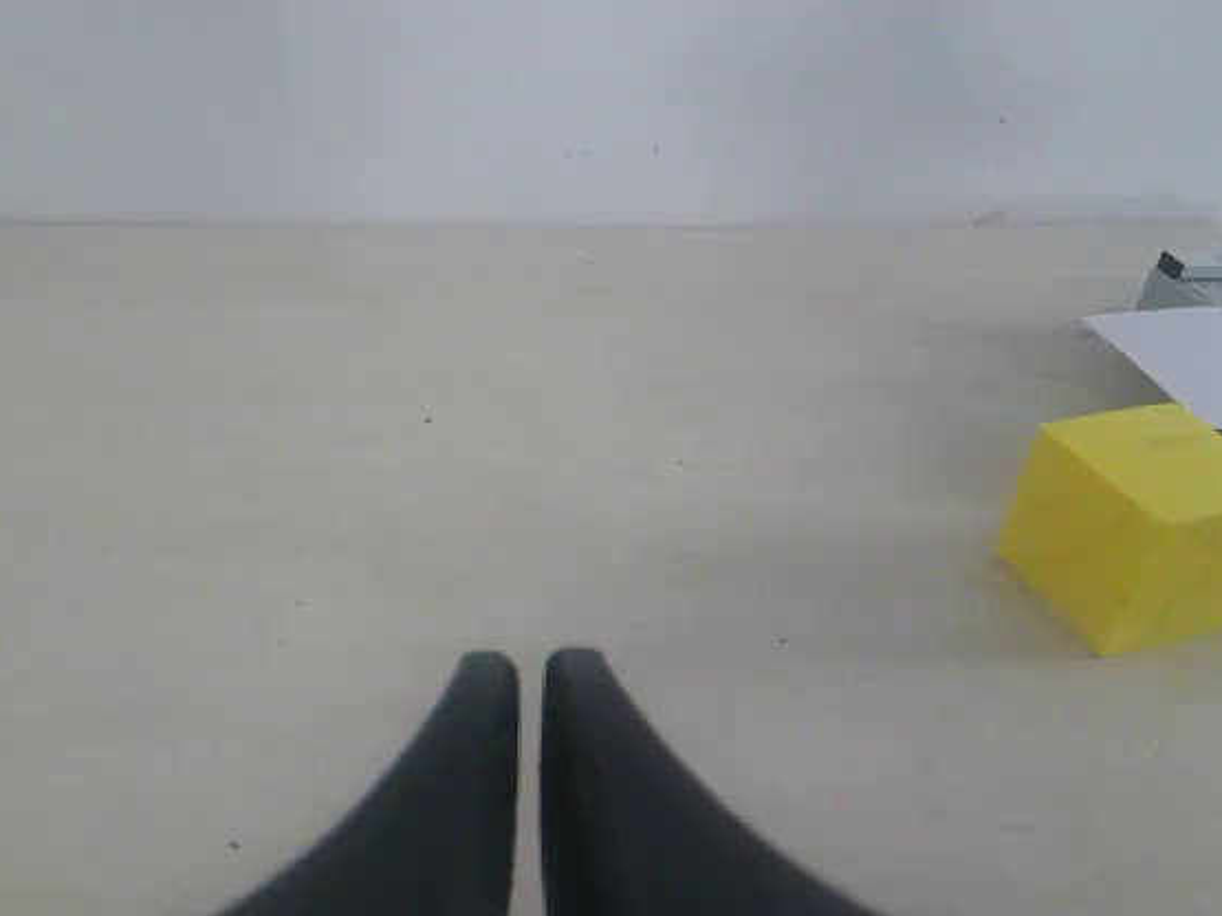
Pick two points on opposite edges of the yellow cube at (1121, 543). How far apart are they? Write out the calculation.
True size: about 8.6 cm
Opposite edges: (1121, 410), (1121, 652)
Size in pixels = 652 - 410 = 242 px
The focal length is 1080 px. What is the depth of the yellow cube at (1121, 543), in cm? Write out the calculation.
Depth = focal length * true size / size in pixels = 1080 * 8.6 / 242 = 38.4 cm
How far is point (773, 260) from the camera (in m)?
0.652
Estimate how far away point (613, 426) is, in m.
0.498
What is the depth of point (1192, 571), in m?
0.368
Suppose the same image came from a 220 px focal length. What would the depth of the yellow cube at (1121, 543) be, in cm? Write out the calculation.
Depth = focal length * true size / size in pixels = 220 * 8.6 / 242 = 7.8 cm
